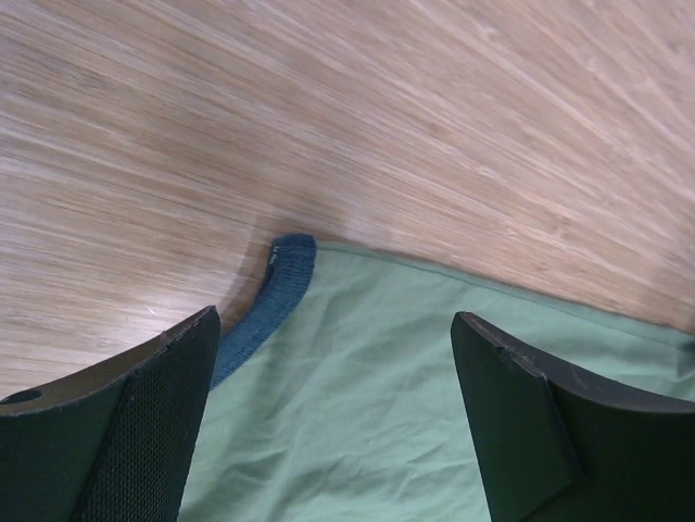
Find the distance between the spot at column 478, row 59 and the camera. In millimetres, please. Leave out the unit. 182
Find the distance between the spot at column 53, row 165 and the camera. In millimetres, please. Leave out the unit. 135
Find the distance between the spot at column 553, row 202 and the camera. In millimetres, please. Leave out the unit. 230
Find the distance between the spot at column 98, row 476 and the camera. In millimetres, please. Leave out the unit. 73
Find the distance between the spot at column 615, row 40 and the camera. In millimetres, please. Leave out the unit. 208
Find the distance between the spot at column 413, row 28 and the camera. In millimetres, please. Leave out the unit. 166
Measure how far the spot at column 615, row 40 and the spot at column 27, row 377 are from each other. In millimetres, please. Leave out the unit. 297
